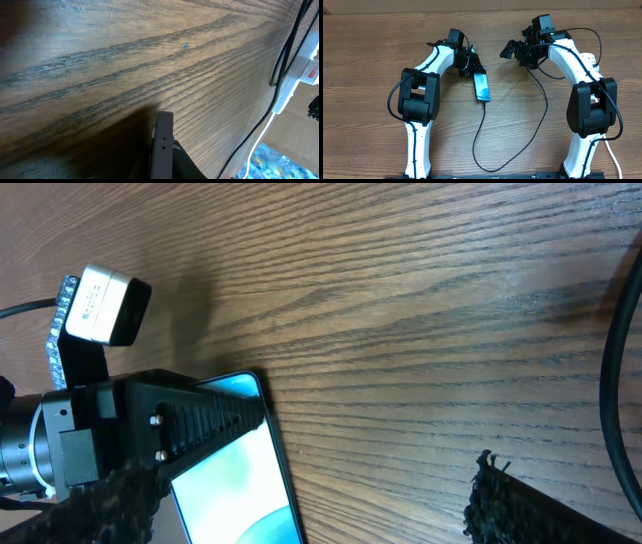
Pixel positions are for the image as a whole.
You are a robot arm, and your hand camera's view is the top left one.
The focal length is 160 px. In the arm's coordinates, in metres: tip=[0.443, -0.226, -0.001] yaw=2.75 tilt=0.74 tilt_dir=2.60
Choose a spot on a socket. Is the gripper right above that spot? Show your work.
Socket: pixel (306, 64)
Going straight down, the gripper lands at: (149, 138)
Offset right in the picture ~ 0.413 m
Offset up in the picture ~ -0.057 m (measured in the arm's xy plane; from this camera angle, the point appears above the landing spot)
Picture right, in the arm's axes = (cos(yaw), sin(yaw)) = (cos(2.75), sin(2.75)) = (-0.924, 0.382)
Picture up, in the arm's axes = (-sin(yaw), cos(yaw)) = (-0.382, -0.924)
Move = offset right * picture right + offset up * picture up = 0.413 * (-0.924, 0.382) + (-0.057) * (-0.382, -0.924) = (-0.360, 0.210) m
Goal = tip + move = (0.443, -0.226) + (-0.360, 0.210) = (0.083, -0.016) m
Distance to move = sqrt((-0.360)**2 + 0.210**2) = 0.417 m
Lined up (within 0.02 m)? 0.417 >= 0.02, so no
